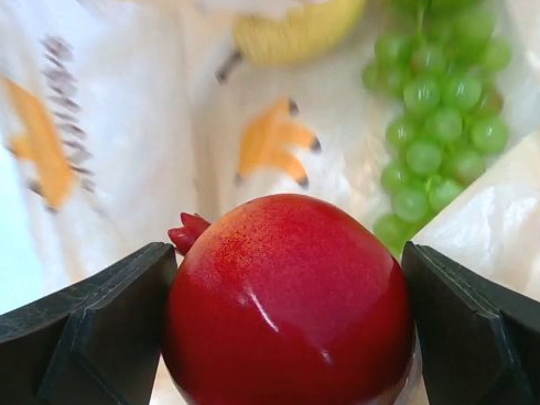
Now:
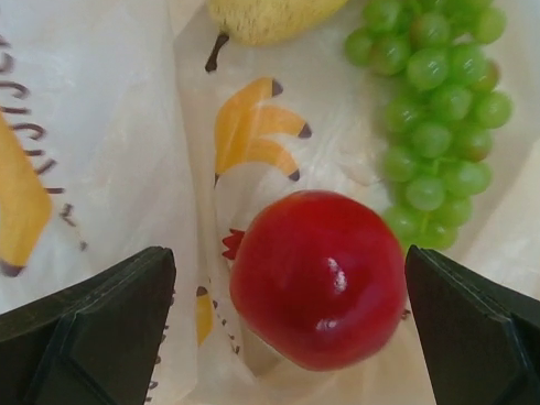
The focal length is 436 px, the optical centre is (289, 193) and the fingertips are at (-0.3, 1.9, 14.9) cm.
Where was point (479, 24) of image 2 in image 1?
[484, 54]
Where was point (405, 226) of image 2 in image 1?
[393, 233]
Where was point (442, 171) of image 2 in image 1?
[432, 185]
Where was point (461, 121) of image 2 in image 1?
[452, 142]
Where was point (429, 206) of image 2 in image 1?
[411, 216]
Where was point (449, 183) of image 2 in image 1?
[429, 197]
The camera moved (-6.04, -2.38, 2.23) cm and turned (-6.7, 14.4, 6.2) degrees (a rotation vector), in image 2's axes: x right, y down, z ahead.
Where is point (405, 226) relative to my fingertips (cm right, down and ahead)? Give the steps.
Match in image 1: (393, 233)
Lens distortion: small
Corrected for the turn = (393, 233) rotated by (6.7, -14.4, -6.2) degrees = (282, 176)
Disparity in x = 282 - 405 = -123 px
Pixels from centre = 282 - 289 = -7 px
Depth = (focal length * move right - pixels from centre * move ahead) / disparity = (436 * (-6.04) - (-7) * 2.23) / (-123) = (-2633.44 - (-15.61)) / (-123) = -2617.83 / (-123) = 21.3 cm
Right of the camera = (x - centre x) * depth / focal length = (405 - 289) * 21.3 / 436 = 5.7 cm
Down from the camera = (y - centre y) * depth / focal length = (226 - 193) * 21.3 / 436 = 1.6 cm
From the fingertips = (right, down, depth) - fingertips = (5.7, 1.6, 21.3) - (-0.3, 1.9, 14.9) = (6.0, -0.3, 6.4) cm
Would closing now pinch that exact spot? no
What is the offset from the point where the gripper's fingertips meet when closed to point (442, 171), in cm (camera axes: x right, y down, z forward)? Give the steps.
Match in image 1: (432, 185)
Lens distortion: small
Corrected for the turn = (432, 185) rotated by (6.7, -14.4, -6.2) degrees = (314, 126)
Disparity in x = 314 - 442 = -128 px
Pixels from centre = 314 - 289 = 25 px
Depth = (focal length * move right - pixels from centre * move ahead) / disparity = (436 * (-6.04) - 25 * 2.23) / (-128) = (-2633.44 - 55.75) / (-128) = -2689.19 / (-128) = 21.0 cm
Right of the camera = (x - centre x) * depth / focal length = (442 - 289) * 21.0 / 436 = 7.4 cm
Down from the camera = (y - centre y) * depth / focal length = (171 - 193) * 21.0 / 436 = -1.1 cm
From the fingertips = (right, down, depth) - fingertips = (7.4, -1.1, 21.0) - (-0.3, 1.9, 14.9) = (7.7, -3.0, 6.1) cm
Would closing now pinch that exact spot? no
